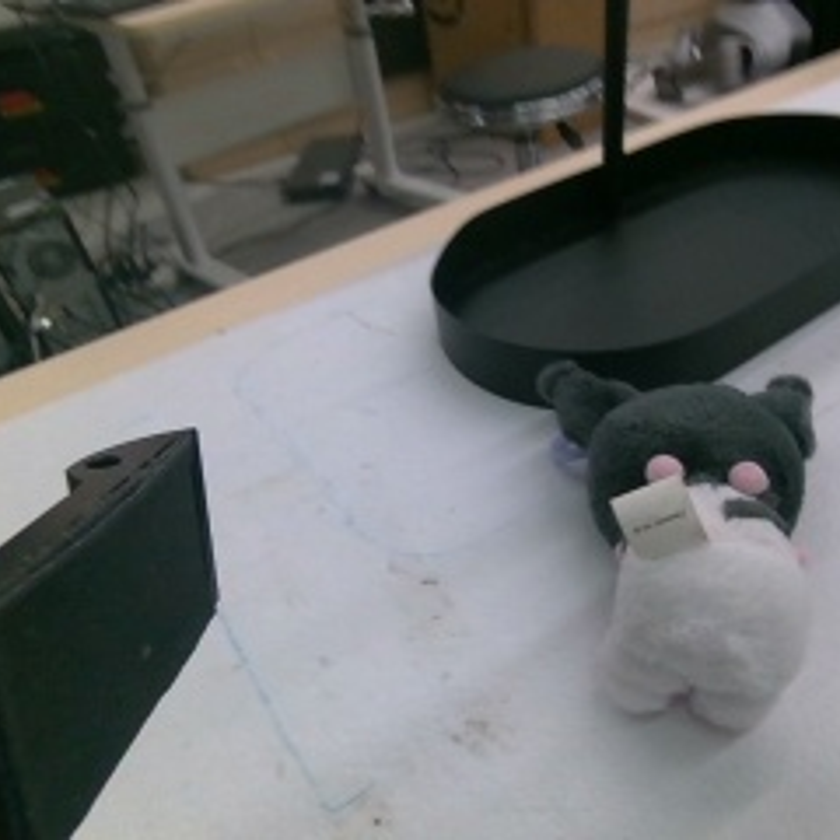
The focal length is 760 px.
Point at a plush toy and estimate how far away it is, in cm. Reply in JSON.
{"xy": [705, 638], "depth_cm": 17.1}
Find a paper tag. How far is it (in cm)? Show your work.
Location: (659, 519)
Opposite edges: (623, 535), (692, 507)
Apparent span = √((692 - 623)² + (535 - 507)²) = 74 px
True span ≈ 1.7 cm
Depth = focal length × true span / apparent span = 760 × 1.7 / 74 = 17.5 cm
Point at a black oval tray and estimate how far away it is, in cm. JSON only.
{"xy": [638, 271], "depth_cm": 39.1}
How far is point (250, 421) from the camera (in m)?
0.330
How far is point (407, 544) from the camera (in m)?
0.264
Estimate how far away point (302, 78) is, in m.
1.849
